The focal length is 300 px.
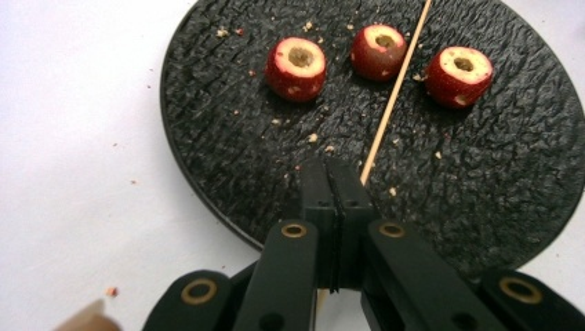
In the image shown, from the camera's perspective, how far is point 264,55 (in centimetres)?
16.4

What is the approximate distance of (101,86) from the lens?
0.534ft

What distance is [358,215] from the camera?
7.6 cm

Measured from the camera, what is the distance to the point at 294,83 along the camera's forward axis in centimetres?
13.9

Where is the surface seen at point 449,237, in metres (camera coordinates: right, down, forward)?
(0.063, 0.029, 0.120)

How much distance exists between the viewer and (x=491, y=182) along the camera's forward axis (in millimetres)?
137

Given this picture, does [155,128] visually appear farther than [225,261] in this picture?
Yes

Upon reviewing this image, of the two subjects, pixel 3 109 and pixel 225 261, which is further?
pixel 3 109

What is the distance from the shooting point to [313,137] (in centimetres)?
14.5

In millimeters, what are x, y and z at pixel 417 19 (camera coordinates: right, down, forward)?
(77, -91, 185)

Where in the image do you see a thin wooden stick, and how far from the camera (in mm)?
(395, 94), 148 mm

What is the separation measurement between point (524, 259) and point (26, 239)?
0.202 meters

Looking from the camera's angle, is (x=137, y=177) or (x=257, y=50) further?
(x=257, y=50)

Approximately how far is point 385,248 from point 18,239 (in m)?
0.150

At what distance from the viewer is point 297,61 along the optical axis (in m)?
0.148

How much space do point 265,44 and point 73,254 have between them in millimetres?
137

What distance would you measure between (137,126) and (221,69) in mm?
52

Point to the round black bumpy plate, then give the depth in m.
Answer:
(228, 171), 0.125 m

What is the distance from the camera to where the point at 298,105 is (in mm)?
153
